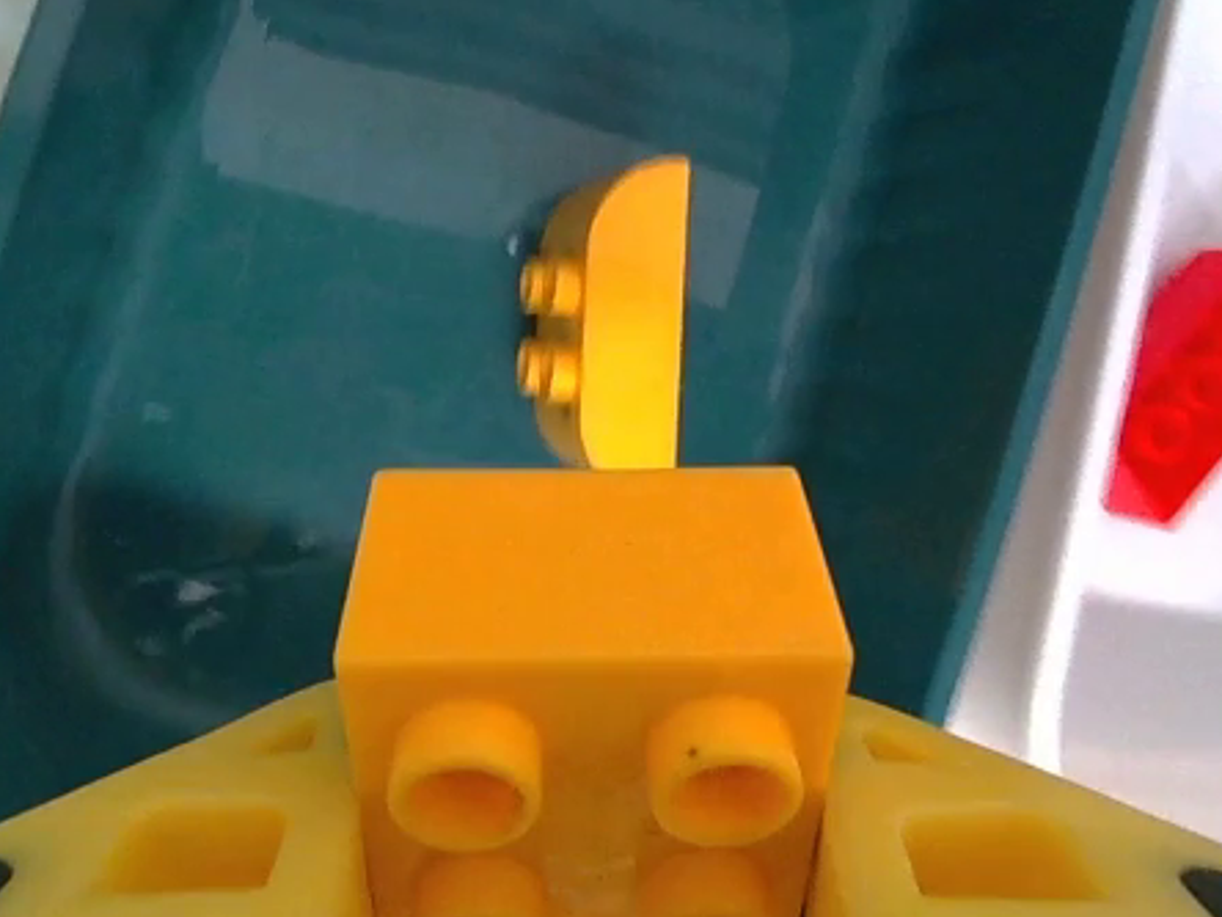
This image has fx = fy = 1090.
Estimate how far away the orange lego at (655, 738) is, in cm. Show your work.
True span ≈ 3.1 cm
Opposite edges: (348, 738), (835, 738)
Apparent span = 835 − 348 = 487 px
Depth = focal length × true span ÷ apparent span = 1090 × 3.1 ÷ 487 = 6.9 cm
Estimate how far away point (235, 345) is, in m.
0.207
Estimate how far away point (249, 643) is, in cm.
21.1
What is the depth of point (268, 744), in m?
0.079
